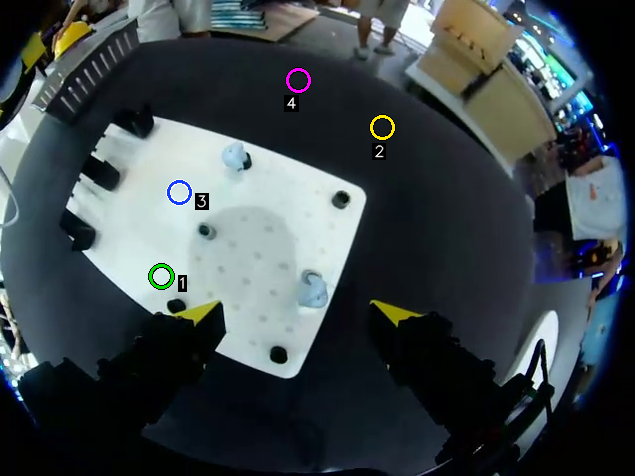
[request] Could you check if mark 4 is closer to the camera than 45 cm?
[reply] Yes
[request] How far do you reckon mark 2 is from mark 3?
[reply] About 20.1 cm.
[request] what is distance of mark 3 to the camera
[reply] That's 14.2 cm.
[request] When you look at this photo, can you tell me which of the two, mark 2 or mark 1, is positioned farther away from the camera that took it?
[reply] Mark 2 is the farther one.
